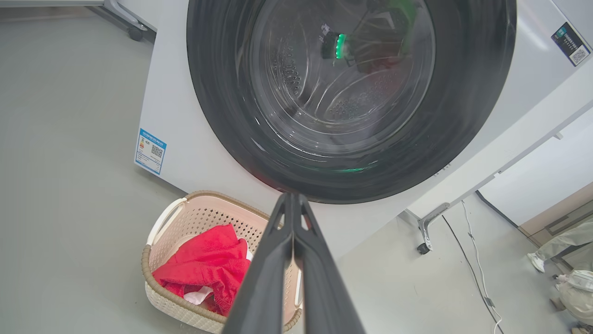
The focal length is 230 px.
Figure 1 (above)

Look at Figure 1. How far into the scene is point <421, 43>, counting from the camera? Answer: 33.1 cm
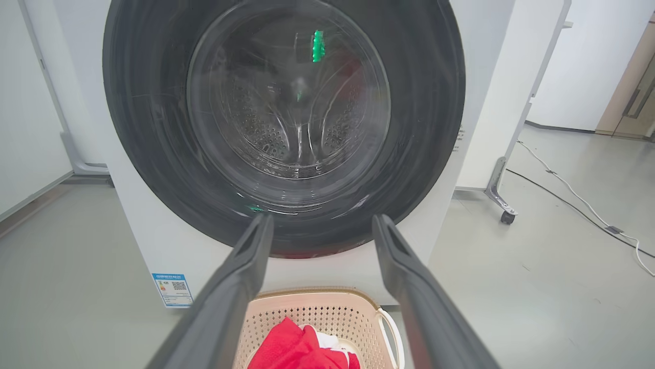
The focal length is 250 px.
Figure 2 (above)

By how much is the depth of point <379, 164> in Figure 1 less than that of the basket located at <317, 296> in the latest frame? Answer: 7.7 cm
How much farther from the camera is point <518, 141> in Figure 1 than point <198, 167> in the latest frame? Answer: 47.8 cm
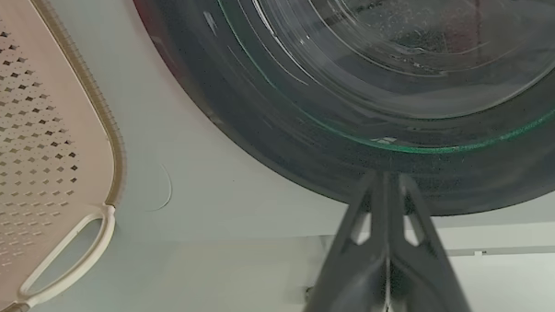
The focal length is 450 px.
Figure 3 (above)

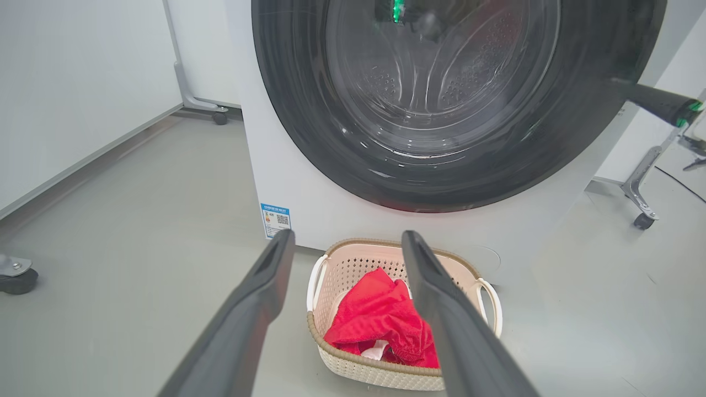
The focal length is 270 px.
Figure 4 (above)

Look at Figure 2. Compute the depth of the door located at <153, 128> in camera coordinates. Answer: 34.1 cm
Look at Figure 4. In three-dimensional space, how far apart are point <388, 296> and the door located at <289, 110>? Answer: 32.4 cm
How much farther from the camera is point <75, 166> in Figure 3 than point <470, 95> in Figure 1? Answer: 13.3 cm
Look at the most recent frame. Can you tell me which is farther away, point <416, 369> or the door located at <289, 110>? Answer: The door located at <289, 110>
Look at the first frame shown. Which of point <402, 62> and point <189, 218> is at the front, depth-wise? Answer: Point <402, 62>
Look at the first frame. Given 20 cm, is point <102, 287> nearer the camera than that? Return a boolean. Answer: False
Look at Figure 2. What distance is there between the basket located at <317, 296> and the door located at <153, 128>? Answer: 38.8 cm
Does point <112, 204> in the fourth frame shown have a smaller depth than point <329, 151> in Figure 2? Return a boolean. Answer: False
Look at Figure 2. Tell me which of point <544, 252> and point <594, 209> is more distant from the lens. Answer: Point <594, 209>
